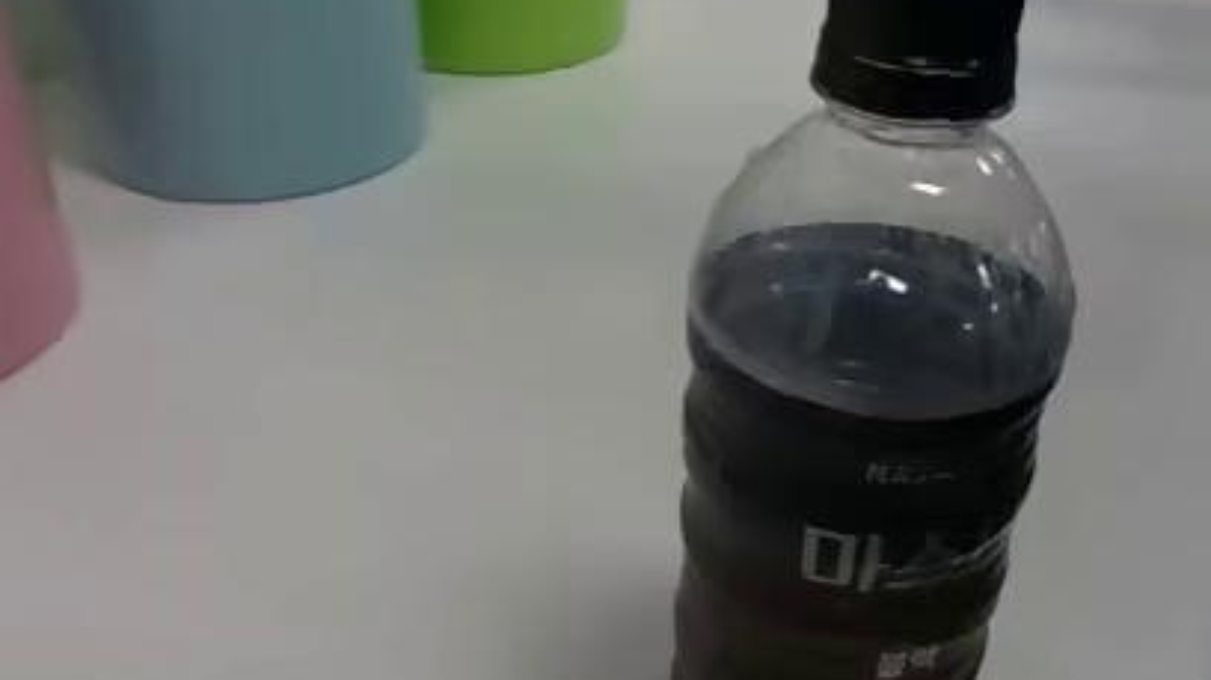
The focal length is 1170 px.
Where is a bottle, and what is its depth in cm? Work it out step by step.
Position in the image: (877, 334)
Edges: (689, 328), (1036, 422)
Span in pixels = sqrt((1036 - 689)^2 + (422 - 328)^2) = 360 px
Real span ≈ 6.2 cm
Depth = focal length * real span / span in pixels = 1170 * 6.2 / 360 = 20.1 cm
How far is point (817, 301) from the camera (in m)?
0.18
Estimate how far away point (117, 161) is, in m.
0.50
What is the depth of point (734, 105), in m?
0.60
